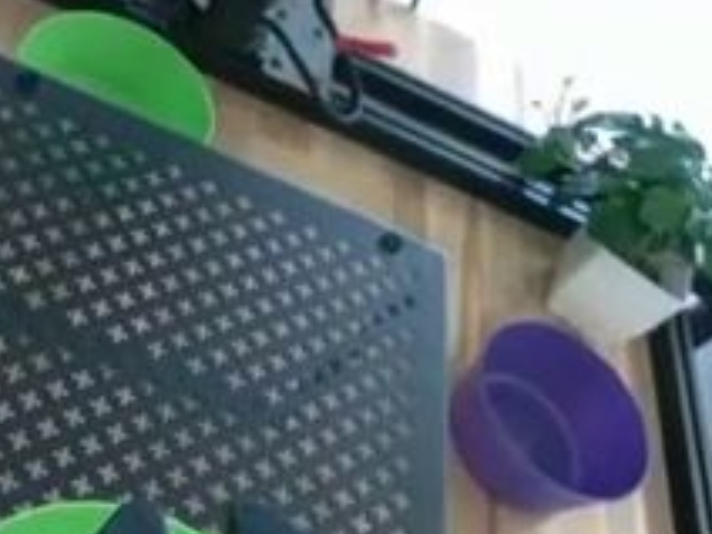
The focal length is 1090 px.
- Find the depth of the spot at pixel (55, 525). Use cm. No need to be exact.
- I'd say 28 cm.
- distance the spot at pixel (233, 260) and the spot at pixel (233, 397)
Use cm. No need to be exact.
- They're about 6 cm apart.
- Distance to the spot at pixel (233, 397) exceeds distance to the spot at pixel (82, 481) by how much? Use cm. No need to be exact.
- Close to 5 cm.
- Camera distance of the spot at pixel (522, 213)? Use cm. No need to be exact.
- Roughly 83 cm from the viewpoint.
